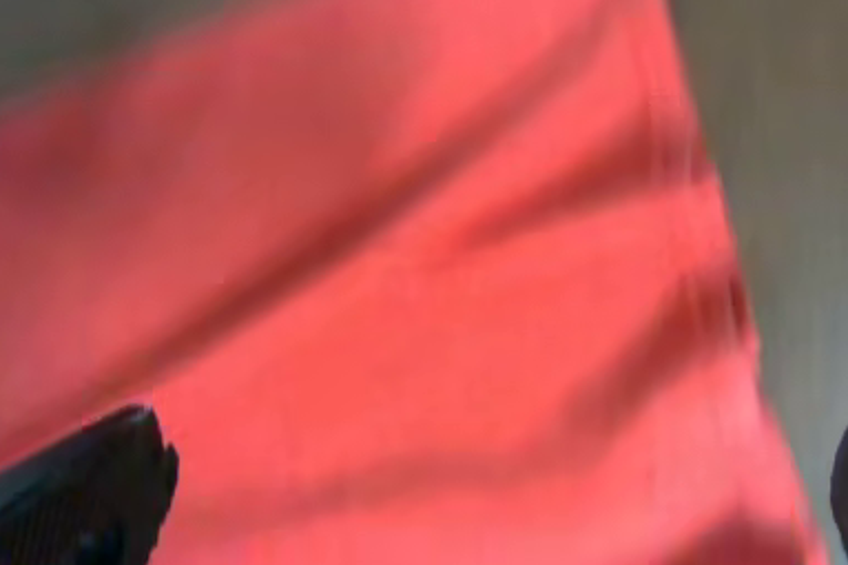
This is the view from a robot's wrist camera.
how far is the red cloth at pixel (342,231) in front of gripper along the direction its pointing
A. 18.2 cm
B. 10.9 cm
-> A. 18.2 cm
Could you work out how far sideways the hand has to go to line up with the red cloth?
A. left: 6.5 cm
B. right: 6.5 cm
-> A. left: 6.5 cm
